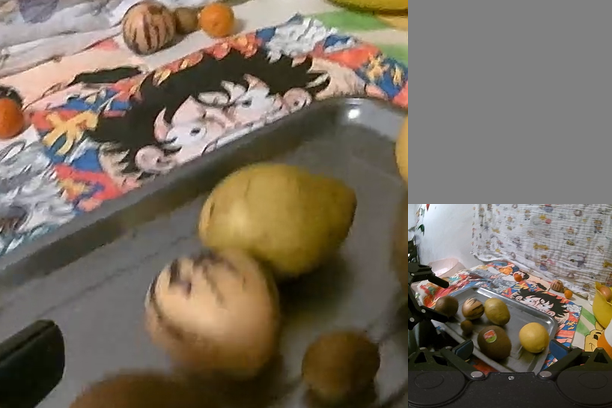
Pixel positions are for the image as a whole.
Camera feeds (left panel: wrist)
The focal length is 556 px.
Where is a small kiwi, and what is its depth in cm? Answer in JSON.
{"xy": [341, 365], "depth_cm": 19.7}
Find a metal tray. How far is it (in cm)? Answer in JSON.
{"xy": [102, 264], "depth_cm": 28.8}
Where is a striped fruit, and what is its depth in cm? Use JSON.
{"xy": [212, 314], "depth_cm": 20.0}
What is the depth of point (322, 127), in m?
0.37
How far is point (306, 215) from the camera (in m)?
0.24
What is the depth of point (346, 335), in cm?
20.4
